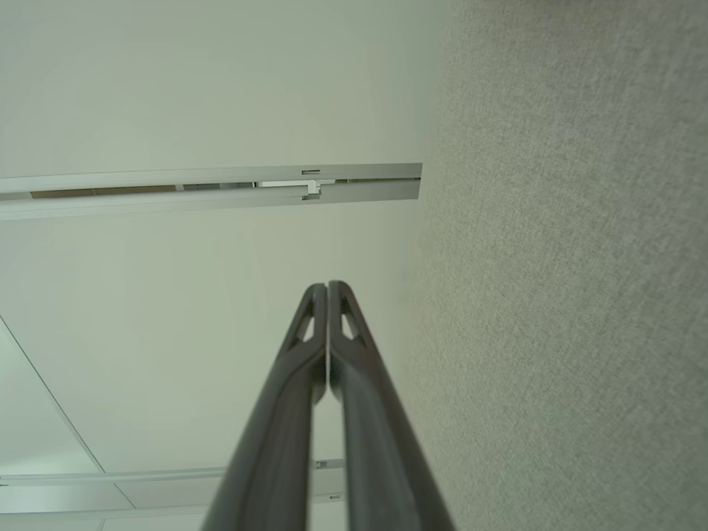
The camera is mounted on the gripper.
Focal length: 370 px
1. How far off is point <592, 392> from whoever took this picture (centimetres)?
Looks like 17.8 centimetres.
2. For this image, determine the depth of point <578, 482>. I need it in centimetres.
Maybe 19.0 centimetres.
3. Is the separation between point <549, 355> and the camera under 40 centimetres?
Yep
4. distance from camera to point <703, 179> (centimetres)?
About 12.8 centimetres.
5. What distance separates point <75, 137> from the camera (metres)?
Looks like 0.614 metres.
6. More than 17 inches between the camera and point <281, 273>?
Yep
